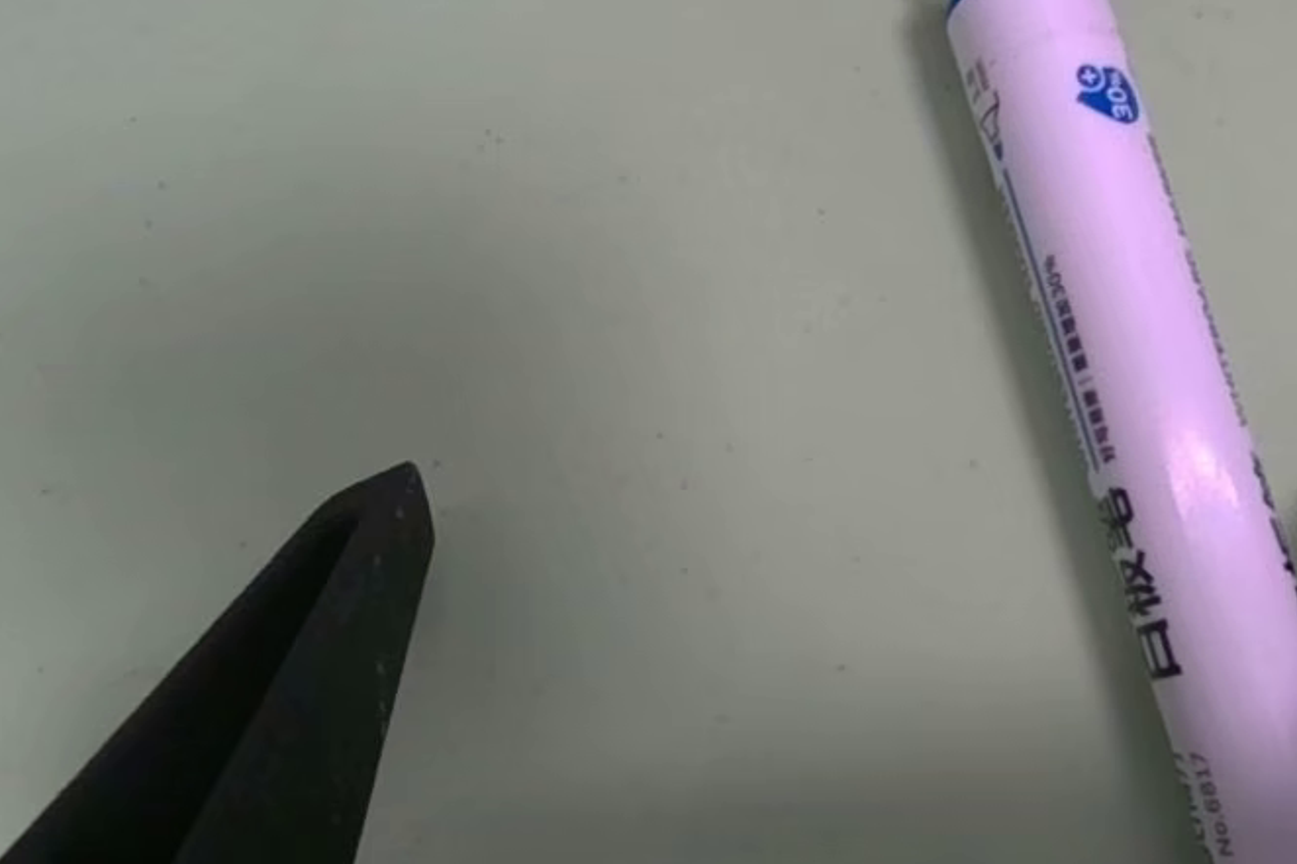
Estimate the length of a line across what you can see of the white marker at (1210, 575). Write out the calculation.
True span ≈ 1.6 cm
Endpoints: (1126, 602), (1288, 550)
Apparent span = √((1288 - 1126)² + (602 - 550)²) = 170 px
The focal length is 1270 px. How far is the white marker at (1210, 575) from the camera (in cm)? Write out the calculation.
Depth = focal length · true span / apparent span = 1270 · 1.6 / 170 = 12.0 cm
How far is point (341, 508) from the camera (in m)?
0.111
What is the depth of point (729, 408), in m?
0.137
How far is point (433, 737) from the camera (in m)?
0.133
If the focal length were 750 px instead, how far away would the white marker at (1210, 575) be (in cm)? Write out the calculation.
Depth = focal length · true span / apparent span = 750 · 1.6 / 170 = 7.1 cm
